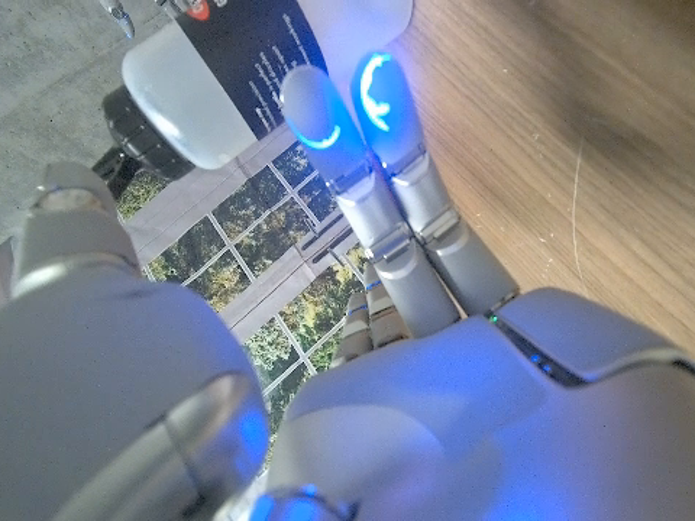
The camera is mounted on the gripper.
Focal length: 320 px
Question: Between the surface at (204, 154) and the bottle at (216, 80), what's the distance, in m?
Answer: 0.034 m

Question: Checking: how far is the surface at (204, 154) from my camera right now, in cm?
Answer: 17.5 cm

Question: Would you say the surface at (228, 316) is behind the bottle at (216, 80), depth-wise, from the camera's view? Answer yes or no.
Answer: Yes

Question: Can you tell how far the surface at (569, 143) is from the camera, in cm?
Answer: 14.2 cm

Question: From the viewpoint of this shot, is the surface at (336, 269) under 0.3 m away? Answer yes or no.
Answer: No

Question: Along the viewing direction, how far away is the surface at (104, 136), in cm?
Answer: 99.8 cm

